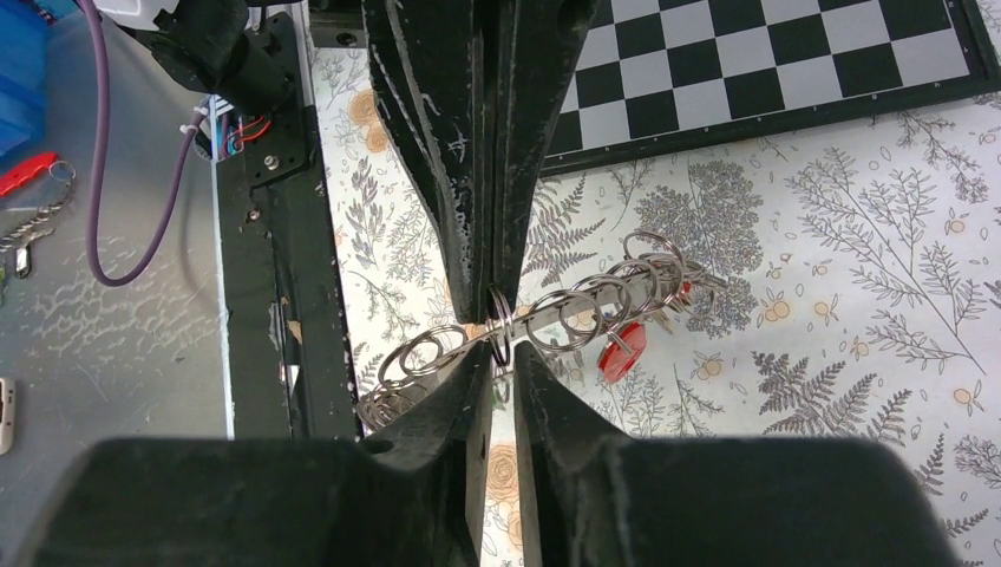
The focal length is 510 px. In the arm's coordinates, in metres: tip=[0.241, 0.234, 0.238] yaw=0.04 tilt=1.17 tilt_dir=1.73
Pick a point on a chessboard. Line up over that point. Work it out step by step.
Chessboard: at (704, 73)
Where the gripper would land: (600, 401)
Offset right in the image ≈ 0.093 m
Offset up in the image ≈ 0.233 m
Image right, in the arm's axes = (cos(yaw), sin(yaw)) = (cos(0.04), sin(0.04)) = (0.999, 0.040)
Image up, in the arm's axes = (-sin(yaw), cos(yaw)) = (-0.040, 0.999)
Move = offset right · image right + offset up · image up = 0.093 · (0.999, 0.040) + 0.233 · (-0.040, 0.999) = (0.084, 0.236) m
New position = tip + move = (0.241, 0.234) + (0.084, 0.236) = (0.325, 0.470) m
Length of the move = √(0.084² + 0.236²) = 0.251 m
Lined up before the move (within 0.02 m)? 0.251 ≥ 0.02, so no
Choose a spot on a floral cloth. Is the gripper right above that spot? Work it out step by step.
Floral cloth: at (839, 215)
Where the gripper would land: (600, 401)
Offset right in the image ≈ 0.170 m
Offset up in the image ≈ 0.118 m
Image right, in the arm's axes = (cos(yaw), sin(yaw)) = (cos(0.04), sin(0.04)) = (0.999, 0.040)
Image up, in the arm's axes = (-sin(yaw), cos(yaw)) = (-0.040, 0.999)
Move = offset right · image right + offset up · image up = 0.170 · (0.999, 0.040) + 0.118 · (-0.040, 0.999) = (0.165, 0.125) m
New position = tip + move = (0.241, 0.234) + (0.165, 0.125) = (0.406, 0.359) m
Length of the move = √(0.165² + 0.125²) = 0.207 m
Lined up (within 0.02 m)? 0.207 ≥ 0.02, so no
